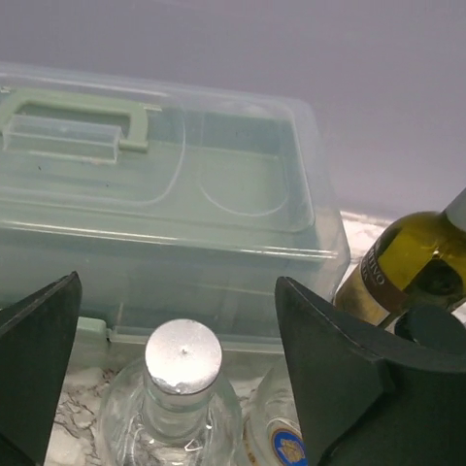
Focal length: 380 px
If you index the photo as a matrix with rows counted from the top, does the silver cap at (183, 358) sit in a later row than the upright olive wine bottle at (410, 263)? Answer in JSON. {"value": "yes"}
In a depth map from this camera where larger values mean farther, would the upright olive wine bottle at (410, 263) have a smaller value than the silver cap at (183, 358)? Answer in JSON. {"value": "no"}
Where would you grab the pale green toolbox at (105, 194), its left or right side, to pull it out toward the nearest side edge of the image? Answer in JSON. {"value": "left"}
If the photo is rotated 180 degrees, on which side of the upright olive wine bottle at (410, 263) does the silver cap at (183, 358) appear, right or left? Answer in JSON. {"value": "right"}
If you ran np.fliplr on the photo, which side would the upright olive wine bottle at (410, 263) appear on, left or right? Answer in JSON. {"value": "left"}
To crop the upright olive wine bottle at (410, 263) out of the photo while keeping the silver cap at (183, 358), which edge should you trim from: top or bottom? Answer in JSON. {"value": "top"}
